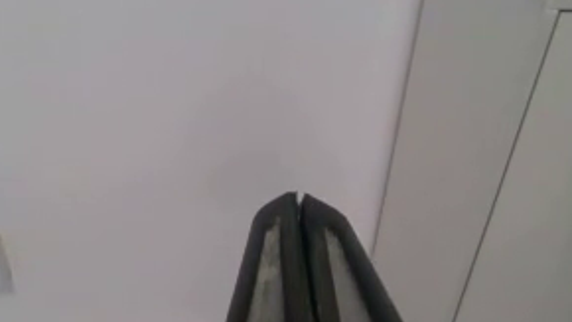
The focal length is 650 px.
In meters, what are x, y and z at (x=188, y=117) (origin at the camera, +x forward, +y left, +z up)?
(0.723, 0.110, 0.047)

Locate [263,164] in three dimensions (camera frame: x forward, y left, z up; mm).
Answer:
(766, 28, -6)

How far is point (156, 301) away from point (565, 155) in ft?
1.946

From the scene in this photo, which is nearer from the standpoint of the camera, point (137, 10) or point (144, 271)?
point (137, 10)

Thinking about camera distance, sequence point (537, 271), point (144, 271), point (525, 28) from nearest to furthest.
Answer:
point (525, 28), point (537, 271), point (144, 271)

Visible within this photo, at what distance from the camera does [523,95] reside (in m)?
0.454

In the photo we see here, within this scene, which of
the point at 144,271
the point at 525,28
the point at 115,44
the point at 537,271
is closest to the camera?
the point at 525,28

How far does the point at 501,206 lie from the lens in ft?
1.628

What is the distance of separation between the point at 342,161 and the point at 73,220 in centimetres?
33.7

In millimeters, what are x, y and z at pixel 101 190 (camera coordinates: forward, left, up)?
(766, 223, -36)

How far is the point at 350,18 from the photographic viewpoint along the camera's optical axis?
2.216 feet

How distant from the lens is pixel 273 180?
77.9 cm

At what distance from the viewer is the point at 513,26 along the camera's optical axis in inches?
18.42

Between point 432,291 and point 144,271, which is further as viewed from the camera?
point 144,271

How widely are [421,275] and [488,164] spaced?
0.187m

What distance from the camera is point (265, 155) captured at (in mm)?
759

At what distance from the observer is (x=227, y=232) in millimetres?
823

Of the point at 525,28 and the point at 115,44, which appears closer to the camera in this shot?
the point at 525,28

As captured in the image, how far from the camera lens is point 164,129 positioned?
0.727 m

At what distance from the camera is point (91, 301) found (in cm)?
87.2

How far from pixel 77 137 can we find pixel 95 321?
31.4cm

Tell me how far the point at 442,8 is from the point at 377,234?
31.5 cm
